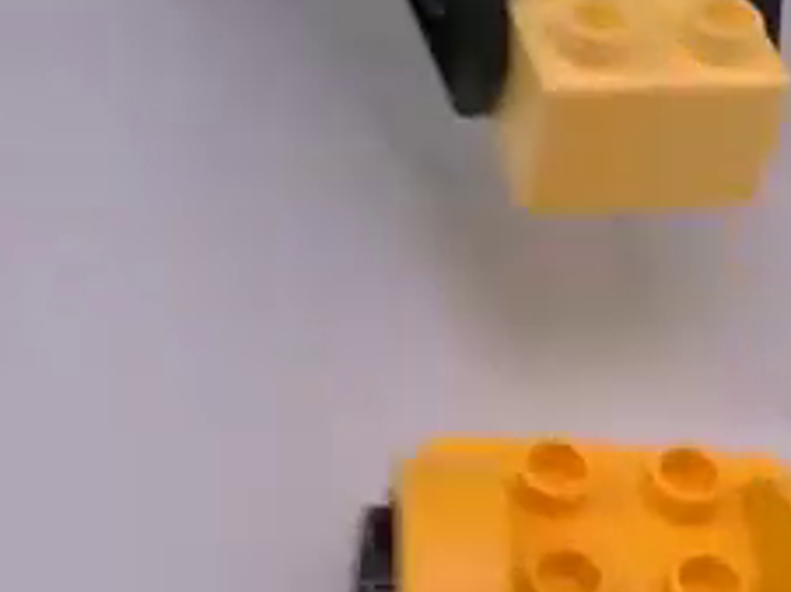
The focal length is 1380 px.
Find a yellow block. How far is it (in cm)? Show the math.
Position in the image: (642, 103)
Opposite edges: (509, 68), (785, 68)
Size in pixels = 785 − 509 = 276 px
Physical size ≈ 3.5 cm
Depth = focal length × physical size ÷ size in pixels = 1380 × 3.5 ÷ 276 = 17.5 cm
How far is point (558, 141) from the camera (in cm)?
17.0
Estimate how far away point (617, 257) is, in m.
0.232
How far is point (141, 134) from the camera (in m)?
0.238
